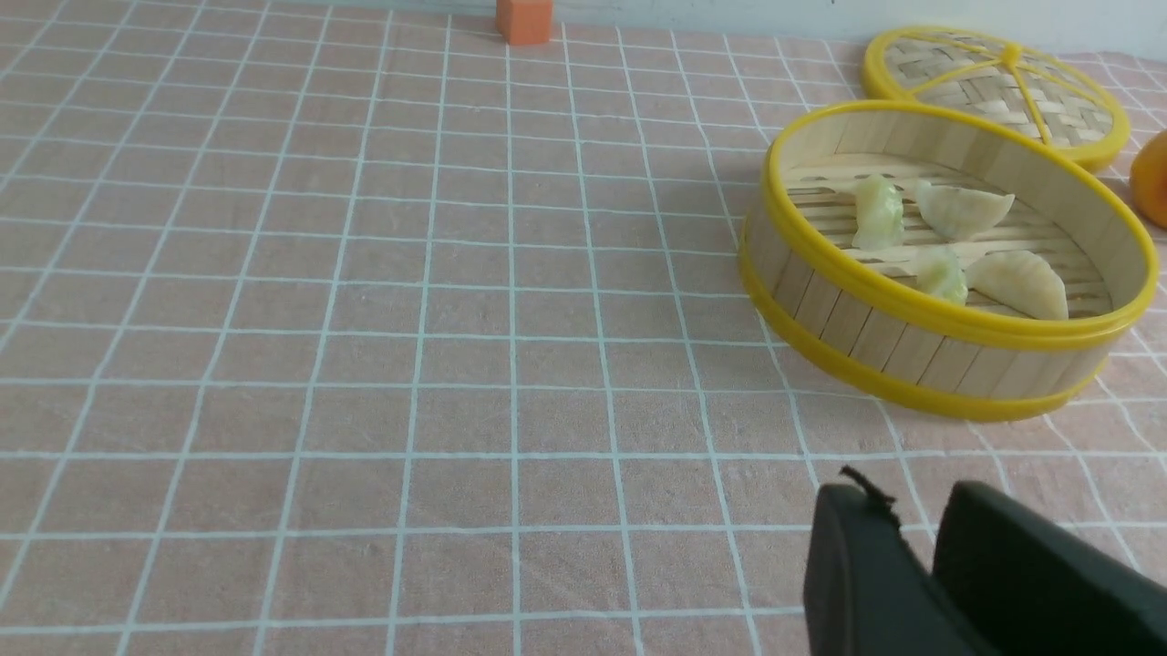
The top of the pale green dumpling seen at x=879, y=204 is 5.3 cm above the tabletop.
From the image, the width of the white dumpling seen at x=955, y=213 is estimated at 3.2 cm.
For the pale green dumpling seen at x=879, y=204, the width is 2.6 cm.
